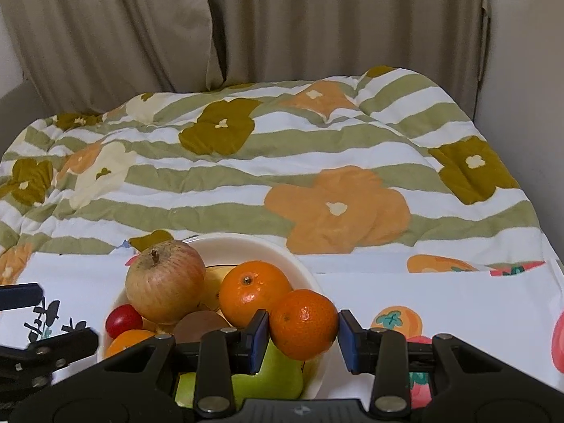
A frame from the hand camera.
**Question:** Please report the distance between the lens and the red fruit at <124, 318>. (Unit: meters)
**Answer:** The red fruit at <124, 318> sits about 0.220 meters away.

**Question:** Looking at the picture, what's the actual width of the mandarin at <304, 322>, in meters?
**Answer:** Best guess: 0.032 meters.

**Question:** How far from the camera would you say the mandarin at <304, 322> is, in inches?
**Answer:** I'd estimate 5.0 inches.

